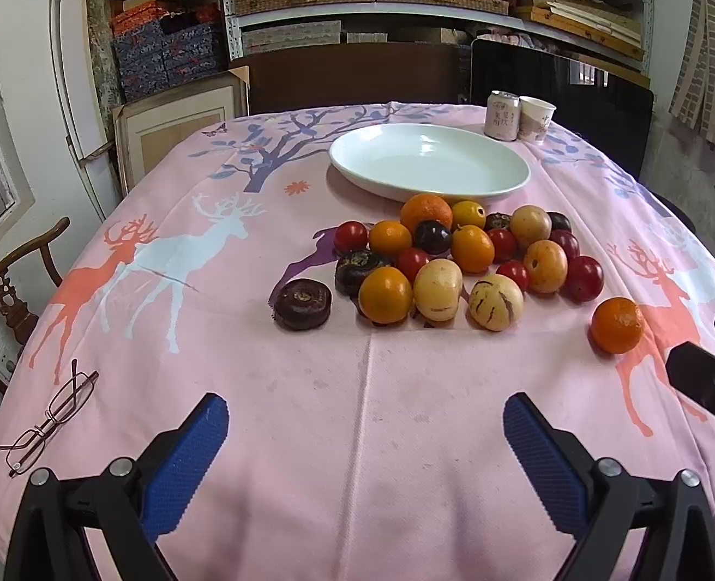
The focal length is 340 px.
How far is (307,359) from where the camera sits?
21.6 cm

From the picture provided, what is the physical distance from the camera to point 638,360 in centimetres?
19.2

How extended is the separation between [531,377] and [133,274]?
353 mm

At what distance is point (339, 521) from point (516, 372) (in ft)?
0.469

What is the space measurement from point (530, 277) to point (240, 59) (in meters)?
1.325

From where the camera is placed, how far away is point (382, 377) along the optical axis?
0.668 ft

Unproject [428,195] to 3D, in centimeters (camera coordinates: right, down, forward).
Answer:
(6.2, -8.4, 28.4)

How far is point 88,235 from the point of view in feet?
3.521

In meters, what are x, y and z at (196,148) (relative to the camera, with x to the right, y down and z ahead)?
(-0.309, -0.275, 0.551)

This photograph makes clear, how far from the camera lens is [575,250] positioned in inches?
9.91

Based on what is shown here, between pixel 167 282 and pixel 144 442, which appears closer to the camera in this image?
pixel 144 442

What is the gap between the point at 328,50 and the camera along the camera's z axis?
1.026m

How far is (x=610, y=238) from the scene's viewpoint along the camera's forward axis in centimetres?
30.7

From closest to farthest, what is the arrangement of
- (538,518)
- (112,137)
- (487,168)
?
(538,518) < (487,168) < (112,137)

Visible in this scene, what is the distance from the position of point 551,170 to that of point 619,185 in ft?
0.411

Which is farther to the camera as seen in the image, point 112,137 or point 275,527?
point 112,137

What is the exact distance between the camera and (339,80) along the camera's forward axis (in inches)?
43.28

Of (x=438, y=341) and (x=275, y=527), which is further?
(x=438, y=341)

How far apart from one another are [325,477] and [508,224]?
266mm

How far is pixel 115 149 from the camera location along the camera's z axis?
1.140 metres

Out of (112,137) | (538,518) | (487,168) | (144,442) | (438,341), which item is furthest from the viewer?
(112,137)

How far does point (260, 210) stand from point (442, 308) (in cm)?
24.2

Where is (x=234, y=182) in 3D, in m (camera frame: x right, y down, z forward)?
(-0.168, -0.148, 0.421)
